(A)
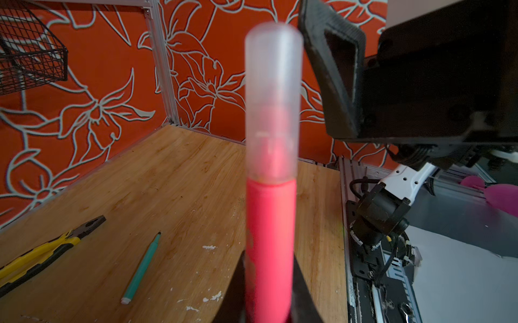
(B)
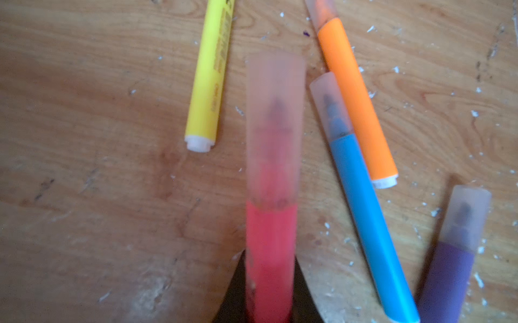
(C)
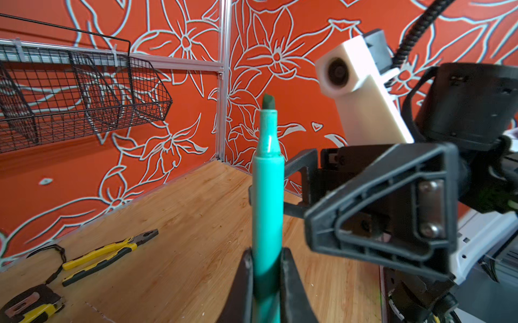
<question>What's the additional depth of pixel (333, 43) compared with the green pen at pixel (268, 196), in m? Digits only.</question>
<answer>0.496</answer>
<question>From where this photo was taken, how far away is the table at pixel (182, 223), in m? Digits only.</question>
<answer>0.527</answer>
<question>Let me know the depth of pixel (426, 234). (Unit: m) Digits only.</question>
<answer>0.094</answer>
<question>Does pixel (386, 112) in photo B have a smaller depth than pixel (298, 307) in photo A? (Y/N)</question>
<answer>N</answer>
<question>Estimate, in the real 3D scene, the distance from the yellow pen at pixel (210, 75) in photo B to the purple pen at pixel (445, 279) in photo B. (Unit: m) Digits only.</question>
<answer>0.165</answer>
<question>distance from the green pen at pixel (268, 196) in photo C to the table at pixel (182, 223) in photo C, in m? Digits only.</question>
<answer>0.532</answer>
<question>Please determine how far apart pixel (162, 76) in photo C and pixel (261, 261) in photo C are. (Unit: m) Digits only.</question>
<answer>0.648</answer>
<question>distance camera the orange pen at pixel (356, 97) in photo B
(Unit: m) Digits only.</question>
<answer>0.108</answer>
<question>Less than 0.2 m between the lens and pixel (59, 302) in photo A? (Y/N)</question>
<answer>N</answer>
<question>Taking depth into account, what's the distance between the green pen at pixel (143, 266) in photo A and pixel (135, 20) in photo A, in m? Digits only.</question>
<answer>0.663</answer>
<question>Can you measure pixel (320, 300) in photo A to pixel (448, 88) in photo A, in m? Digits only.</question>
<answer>0.381</answer>
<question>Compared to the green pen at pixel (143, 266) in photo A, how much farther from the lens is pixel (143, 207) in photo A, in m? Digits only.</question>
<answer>0.107</answer>
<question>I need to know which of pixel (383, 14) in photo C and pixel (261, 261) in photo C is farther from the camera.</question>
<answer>pixel (383, 14) in photo C</answer>
